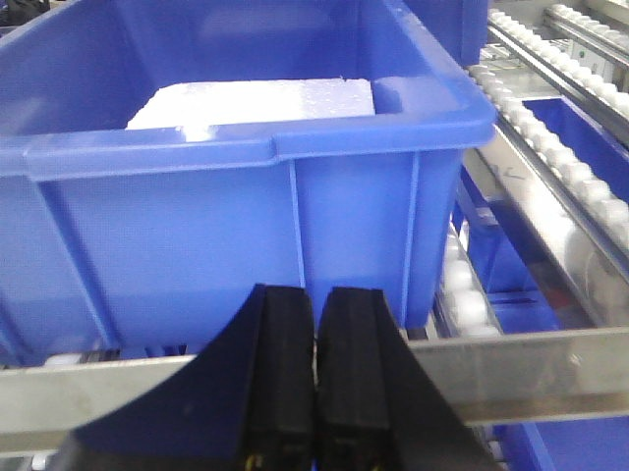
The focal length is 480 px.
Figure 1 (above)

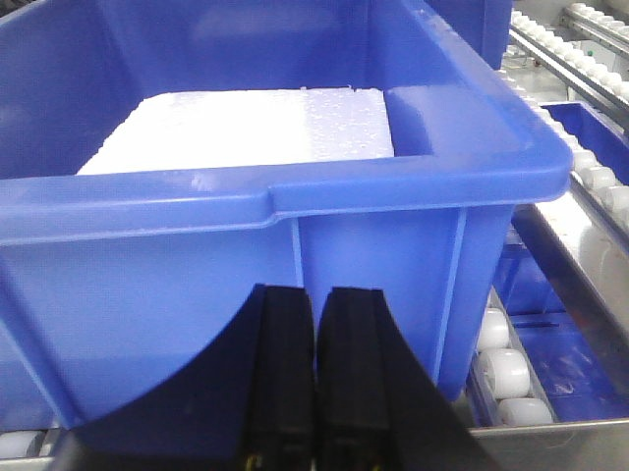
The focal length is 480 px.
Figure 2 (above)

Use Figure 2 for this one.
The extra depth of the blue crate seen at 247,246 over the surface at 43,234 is 33 millimetres.
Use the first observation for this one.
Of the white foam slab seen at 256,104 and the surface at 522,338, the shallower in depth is the surface at 522,338.
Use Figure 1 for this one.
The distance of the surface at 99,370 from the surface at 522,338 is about 261 millimetres.
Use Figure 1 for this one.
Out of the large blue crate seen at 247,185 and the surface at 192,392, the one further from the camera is the large blue crate seen at 247,185.
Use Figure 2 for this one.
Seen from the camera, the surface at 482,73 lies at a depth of 232 millimetres.
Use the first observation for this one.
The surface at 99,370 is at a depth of 302 millimetres.
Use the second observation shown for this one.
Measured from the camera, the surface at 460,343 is 245 millimetres away.
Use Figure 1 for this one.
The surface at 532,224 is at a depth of 405 millimetres.
